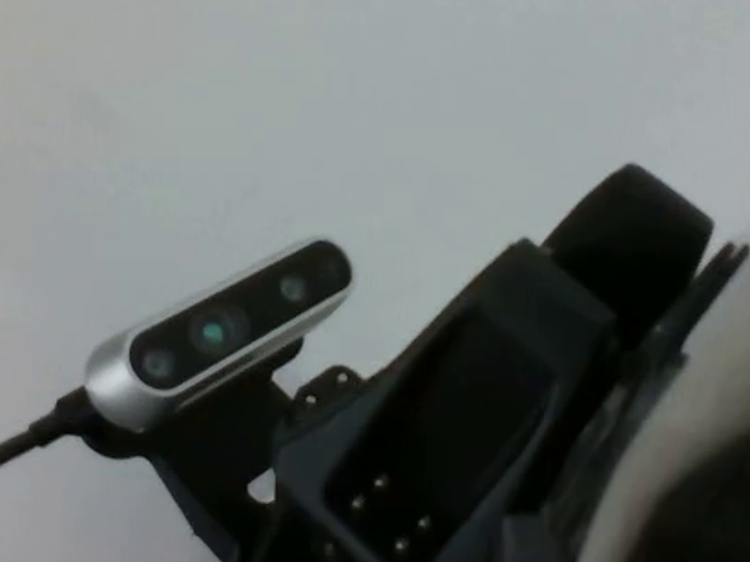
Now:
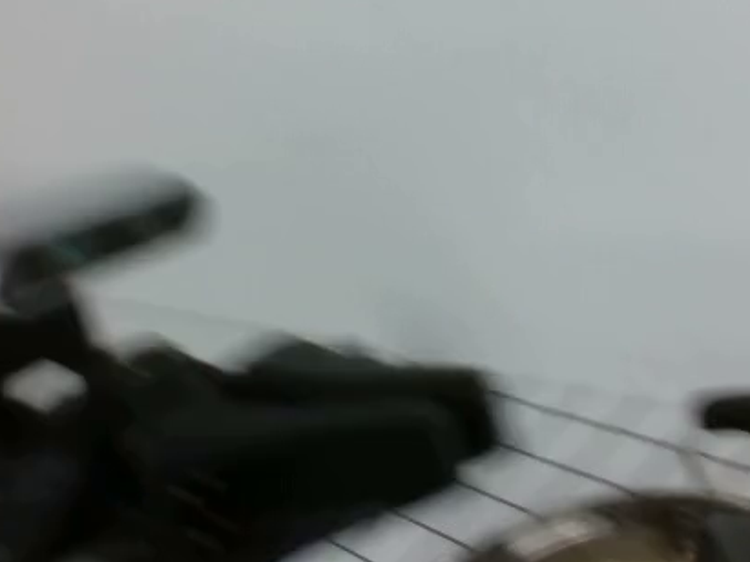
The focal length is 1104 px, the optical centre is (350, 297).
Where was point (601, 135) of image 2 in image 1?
[683, 50]
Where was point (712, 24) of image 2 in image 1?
out of view
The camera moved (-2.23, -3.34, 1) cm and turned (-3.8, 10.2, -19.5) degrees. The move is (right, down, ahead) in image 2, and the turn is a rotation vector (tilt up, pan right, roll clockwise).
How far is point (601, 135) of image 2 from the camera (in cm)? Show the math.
Same point in image 1: (683, 50)
Lens distortion: small
Corrected for the turn = (683, 50) rotated by (3.8, -10.2, 19.5) degrees = (557, 75)
Disparity in y = 75 − 135 = -60 px
Pixels from centre = 75 − 297 = -222 px
Depth = (focal length × move down − pixels from centre × move ahead) ÷ disparity = (1104 × (-3.34) − (-222) × 1) ÷ (-60) = (-3687.36 − (-222)) ÷ (-60) = -3465.36 ÷ (-60) = 57.8 cm
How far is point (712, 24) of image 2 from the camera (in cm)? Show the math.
Same point in image 1: out of view, so can't triangulate
Estimated depth ≈ 47.7 cm
